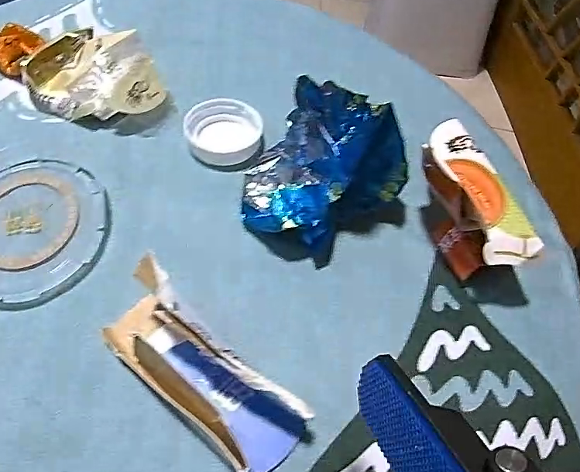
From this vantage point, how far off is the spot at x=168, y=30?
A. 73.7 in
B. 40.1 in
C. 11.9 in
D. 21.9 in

C

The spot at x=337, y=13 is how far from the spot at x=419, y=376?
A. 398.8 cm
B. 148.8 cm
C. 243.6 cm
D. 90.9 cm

B

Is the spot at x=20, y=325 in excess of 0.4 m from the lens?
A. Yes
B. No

B

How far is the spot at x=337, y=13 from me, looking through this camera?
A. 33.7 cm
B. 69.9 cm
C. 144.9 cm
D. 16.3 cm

C

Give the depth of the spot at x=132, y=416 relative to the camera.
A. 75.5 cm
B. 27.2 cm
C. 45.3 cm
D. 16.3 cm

D

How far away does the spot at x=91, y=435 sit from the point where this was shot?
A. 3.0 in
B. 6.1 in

B

